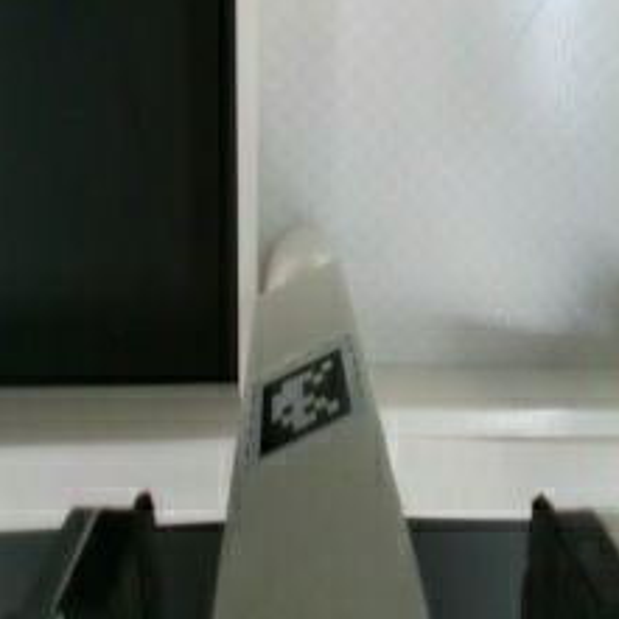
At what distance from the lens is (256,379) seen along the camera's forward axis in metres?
0.116

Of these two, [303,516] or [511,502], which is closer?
[303,516]

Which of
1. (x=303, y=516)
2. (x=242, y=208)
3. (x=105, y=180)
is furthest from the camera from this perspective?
(x=105, y=180)

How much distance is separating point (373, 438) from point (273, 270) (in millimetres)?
91

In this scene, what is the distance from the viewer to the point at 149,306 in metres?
0.190

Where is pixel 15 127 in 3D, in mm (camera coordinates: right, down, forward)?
(-115, -40, 174)

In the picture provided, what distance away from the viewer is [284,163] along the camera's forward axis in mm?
182

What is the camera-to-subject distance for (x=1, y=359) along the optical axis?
189 millimetres

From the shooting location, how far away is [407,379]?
19.2 centimetres

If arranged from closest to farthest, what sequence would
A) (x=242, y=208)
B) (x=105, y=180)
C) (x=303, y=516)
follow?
(x=303, y=516) → (x=242, y=208) → (x=105, y=180)

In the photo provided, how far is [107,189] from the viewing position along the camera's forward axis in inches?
7.10

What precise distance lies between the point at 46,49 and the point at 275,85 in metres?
0.088

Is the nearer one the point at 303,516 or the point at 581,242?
the point at 303,516

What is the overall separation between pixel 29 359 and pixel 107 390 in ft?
0.109

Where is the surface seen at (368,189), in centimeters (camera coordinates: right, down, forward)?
(2.5, -2.9, 18.6)

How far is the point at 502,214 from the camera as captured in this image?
192mm

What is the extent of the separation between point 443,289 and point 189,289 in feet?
0.366

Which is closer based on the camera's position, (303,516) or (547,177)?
(303,516)

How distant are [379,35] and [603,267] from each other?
11.9 centimetres

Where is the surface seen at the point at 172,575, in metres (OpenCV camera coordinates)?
(-0.066, 0.072, 0.214)

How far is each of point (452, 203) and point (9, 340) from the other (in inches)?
7.51

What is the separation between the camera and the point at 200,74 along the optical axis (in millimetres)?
175

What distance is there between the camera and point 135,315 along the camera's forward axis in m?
0.190
